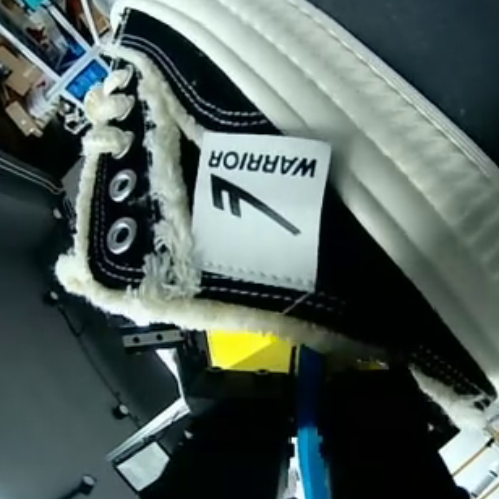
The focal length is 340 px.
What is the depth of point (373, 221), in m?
0.079
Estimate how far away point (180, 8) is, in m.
0.101
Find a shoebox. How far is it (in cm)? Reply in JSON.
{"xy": [25, 75], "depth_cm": 156.7}
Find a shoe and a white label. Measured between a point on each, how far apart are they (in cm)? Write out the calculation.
Shoe: pixel (446, 279), depth ≈ 7.4 cm
White label: pixel (258, 182), depth ≈ 7.9 cm
Difference across the image ≈ 5.0 cm
Depth difference = 7.9 - 7.4 = 0.5 cm
Straight-line distance = √(difference across the image² + depth difference²) = √(5.0² + 0.5²) = 5.0 cm
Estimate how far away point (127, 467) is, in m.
1.099
